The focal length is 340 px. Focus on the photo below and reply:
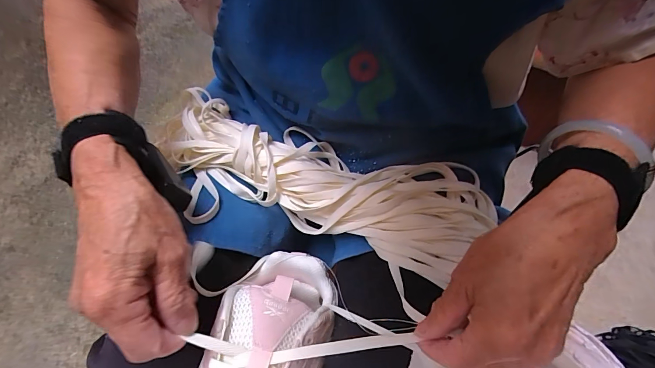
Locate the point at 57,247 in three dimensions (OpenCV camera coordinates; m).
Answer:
(-0.558, 0.131, 0.708)

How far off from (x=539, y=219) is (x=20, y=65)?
1497 millimetres

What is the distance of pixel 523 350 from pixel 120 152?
267 millimetres

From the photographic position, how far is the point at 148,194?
221mm

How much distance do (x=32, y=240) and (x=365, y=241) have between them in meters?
0.803

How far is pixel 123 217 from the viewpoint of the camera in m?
0.207

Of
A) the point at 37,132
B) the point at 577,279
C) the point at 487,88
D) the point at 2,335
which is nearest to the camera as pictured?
the point at 577,279

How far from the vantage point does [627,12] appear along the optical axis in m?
0.220

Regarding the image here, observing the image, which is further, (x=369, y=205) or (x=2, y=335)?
(x=2, y=335)

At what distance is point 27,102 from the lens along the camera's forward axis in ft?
3.272

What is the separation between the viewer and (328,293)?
0.318 m

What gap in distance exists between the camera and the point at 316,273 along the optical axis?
323 mm

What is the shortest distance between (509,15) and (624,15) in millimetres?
76

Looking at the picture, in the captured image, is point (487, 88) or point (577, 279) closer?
point (577, 279)

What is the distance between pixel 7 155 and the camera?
88.6cm

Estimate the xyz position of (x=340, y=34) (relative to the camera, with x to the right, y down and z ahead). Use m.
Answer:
(0.010, -0.117, 0.267)

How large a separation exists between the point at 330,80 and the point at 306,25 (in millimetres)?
49

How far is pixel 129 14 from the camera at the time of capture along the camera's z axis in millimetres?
326

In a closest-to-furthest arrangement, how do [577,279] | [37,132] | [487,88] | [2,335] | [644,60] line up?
[577,279] < [644,60] < [487,88] < [2,335] < [37,132]

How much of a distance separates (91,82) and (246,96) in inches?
5.81

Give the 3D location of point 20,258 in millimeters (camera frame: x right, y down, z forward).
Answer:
(-650, 159, 724)

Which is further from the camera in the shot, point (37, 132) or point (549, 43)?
point (37, 132)

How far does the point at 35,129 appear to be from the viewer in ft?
3.026
